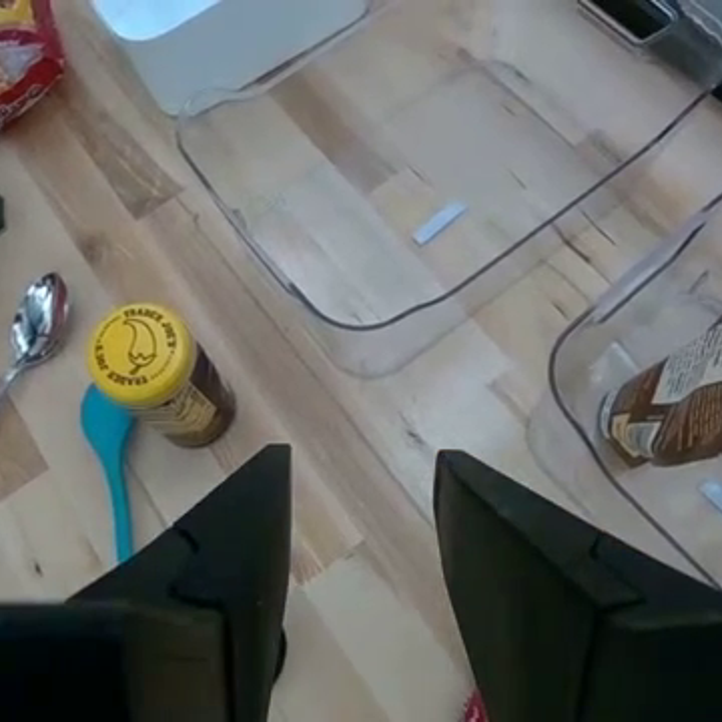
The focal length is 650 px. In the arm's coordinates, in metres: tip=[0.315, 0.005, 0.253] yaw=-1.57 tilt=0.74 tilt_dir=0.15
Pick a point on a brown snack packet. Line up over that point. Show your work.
Brown snack packet: pixel (690, 386)
Spot straight below the gripper: (388, 574)
Gap right in the image ≈ 0.139 m
Gap up in the image ≈ 0.076 m
Image right, in the arm's axes = (cos(yaw), sin(yaw)) = (cos(-1.57), sin(-1.57)) = (0.001, -1.000)
Image up, in the arm's axes = (-sin(yaw), cos(yaw)) = (1.000, 0.001)
Move = gap right * image right + gap up * image up = 0.139 * (0.001, -1.000) + 0.076 * (1.000, 0.001) = (0.076, -0.139) m
Target = tip + move = (0.315, 0.005) + (0.076, -0.139) = (0.391, -0.134) m
Length of the move = sqrt(0.076^2 + (-0.139)^2) = 0.158 m
Lined up already (within 0.02 m)? 0.158 >= 0.02, so no
